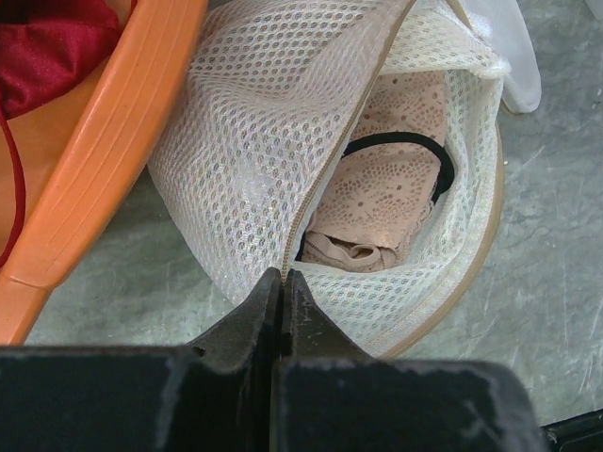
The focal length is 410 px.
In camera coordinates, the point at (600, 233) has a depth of 389 mm.
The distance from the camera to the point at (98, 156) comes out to 146 mm.
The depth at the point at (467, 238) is 210 mm.
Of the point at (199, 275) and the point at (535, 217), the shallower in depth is the point at (199, 275).
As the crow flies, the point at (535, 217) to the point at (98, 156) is 354 mm.
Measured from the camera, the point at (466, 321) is 343 mm away.
